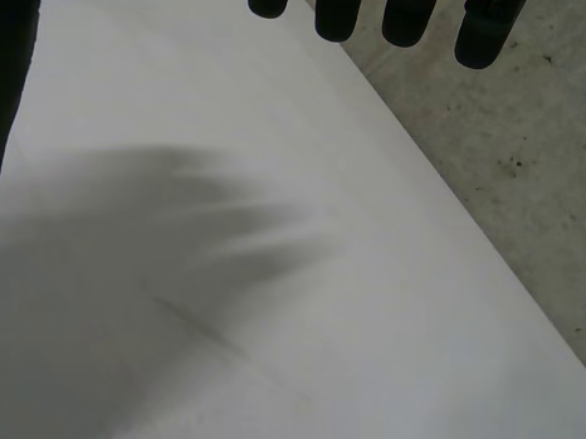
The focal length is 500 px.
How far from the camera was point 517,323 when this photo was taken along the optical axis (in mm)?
479

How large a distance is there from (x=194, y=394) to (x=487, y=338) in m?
0.292

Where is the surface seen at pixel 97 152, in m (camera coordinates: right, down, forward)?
(-0.081, -0.028, 0.199)

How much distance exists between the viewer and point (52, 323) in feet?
0.459

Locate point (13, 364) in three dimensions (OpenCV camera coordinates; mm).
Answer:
(-74, 39, 125)

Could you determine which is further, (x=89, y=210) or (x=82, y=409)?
(x=89, y=210)

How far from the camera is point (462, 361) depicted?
0.332m

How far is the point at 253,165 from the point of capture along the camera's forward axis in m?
0.291

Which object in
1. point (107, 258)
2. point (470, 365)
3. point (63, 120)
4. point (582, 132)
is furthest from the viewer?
point (582, 132)

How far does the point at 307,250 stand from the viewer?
0.275 metres

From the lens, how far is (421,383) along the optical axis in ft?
0.905

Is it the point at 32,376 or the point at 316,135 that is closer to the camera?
the point at 32,376

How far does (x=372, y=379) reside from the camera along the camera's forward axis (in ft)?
0.802

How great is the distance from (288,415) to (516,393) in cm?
24.4

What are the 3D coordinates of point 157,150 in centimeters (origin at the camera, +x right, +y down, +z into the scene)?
(-6.5, -3.3, 23.1)

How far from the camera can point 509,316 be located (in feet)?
1.562

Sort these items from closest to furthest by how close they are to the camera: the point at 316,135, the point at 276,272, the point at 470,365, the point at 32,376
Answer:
the point at 32,376
the point at 276,272
the point at 470,365
the point at 316,135

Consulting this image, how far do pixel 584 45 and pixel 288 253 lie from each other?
471 millimetres

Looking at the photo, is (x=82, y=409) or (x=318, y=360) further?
(x=318, y=360)

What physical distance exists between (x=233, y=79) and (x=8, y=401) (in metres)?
0.275

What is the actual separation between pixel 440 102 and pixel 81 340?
0.575 m

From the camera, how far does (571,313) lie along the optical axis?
1.905 ft

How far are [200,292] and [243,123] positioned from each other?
0.152 m
